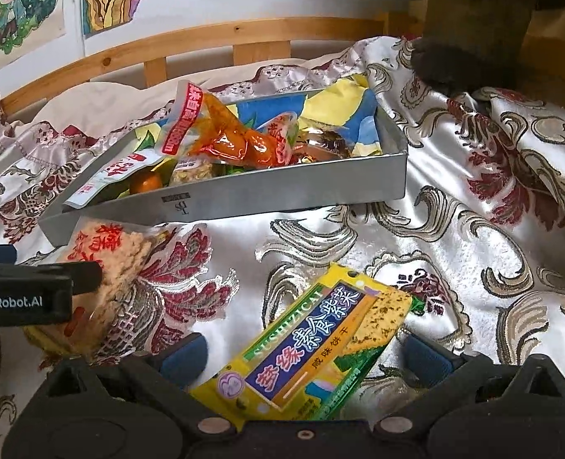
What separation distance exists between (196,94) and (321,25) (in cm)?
47.9

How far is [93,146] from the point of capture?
18.11 inches

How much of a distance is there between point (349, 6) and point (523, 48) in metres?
0.447

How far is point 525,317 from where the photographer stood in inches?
4.85

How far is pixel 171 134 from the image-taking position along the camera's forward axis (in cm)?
23.6

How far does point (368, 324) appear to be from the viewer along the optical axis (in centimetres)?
13.0

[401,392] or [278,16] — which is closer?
[401,392]

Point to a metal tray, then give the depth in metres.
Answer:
(286, 193), 0.215 metres

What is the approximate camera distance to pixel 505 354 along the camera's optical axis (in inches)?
4.39

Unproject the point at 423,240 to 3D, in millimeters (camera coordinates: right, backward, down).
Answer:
(97, -201, 7)

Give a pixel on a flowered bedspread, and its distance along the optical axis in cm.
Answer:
[489,232], 17.8 cm

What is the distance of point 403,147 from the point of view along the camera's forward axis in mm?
202

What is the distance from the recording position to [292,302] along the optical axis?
16.3cm

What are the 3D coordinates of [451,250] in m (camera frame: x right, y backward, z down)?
(0.111, -0.184, 0.012)

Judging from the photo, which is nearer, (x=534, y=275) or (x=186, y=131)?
(x=534, y=275)

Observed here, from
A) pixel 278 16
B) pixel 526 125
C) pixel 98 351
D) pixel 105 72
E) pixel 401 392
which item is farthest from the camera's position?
pixel 278 16

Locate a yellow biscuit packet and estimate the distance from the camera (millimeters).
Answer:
(307, 349), 127 millimeters

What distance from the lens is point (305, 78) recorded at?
18.49 inches

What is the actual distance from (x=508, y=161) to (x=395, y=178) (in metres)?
0.116

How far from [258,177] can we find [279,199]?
0.022 metres
